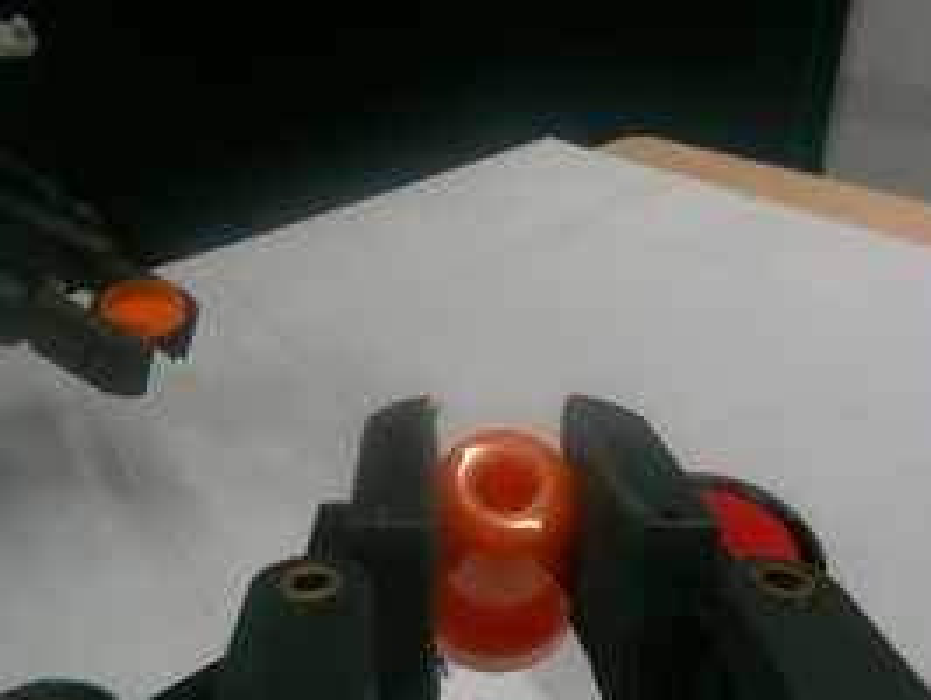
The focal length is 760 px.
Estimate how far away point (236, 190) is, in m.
0.71
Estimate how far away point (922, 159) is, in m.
1.53
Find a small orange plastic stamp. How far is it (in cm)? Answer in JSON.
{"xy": [509, 488], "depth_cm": 9.2}
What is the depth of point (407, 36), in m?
0.76
